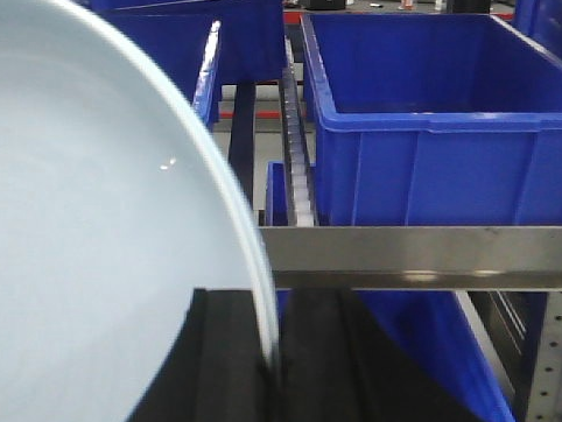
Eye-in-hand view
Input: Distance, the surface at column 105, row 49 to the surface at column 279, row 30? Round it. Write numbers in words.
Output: One hundred three centimetres
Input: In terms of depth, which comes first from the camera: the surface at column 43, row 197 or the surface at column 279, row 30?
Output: The surface at column 43, row 197
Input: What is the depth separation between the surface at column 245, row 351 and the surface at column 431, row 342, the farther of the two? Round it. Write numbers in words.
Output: One hundred nine centimetres
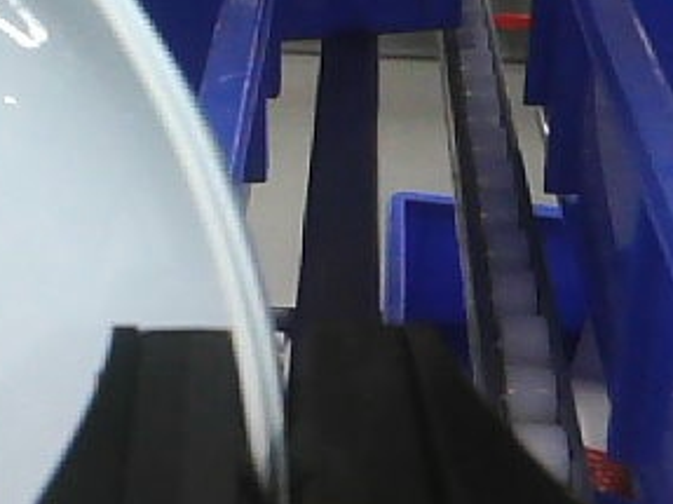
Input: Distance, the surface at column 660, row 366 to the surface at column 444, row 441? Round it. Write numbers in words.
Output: Thirty-five centimetres
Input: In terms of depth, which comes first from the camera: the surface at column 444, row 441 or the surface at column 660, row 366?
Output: The surface at column 444, row 441
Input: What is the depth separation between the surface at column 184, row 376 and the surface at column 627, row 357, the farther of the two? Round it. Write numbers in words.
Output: Thirty-six centimetres
